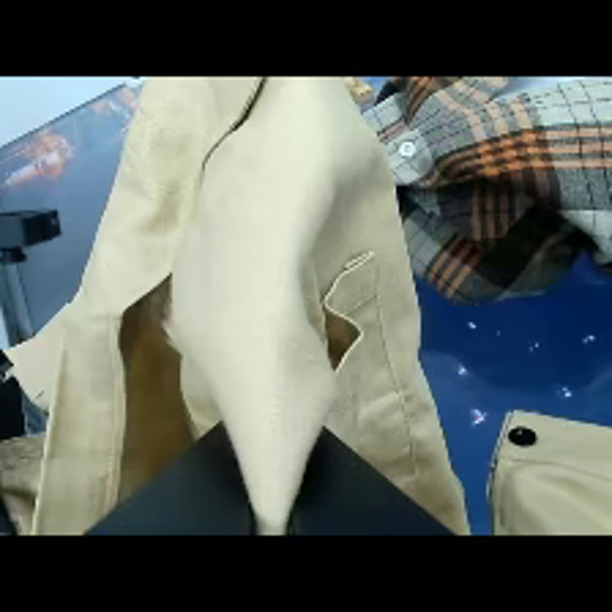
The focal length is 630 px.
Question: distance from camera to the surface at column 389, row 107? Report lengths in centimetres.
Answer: 62.0cm.

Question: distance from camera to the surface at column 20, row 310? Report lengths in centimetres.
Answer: 72.0cm.

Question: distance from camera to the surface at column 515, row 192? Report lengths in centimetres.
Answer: 51.9cm.

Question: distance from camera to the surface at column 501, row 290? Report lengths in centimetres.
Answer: 52.2cm.

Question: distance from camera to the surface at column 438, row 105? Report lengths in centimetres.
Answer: 52.5cm.

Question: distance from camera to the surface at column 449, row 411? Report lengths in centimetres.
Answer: 48.2cm.

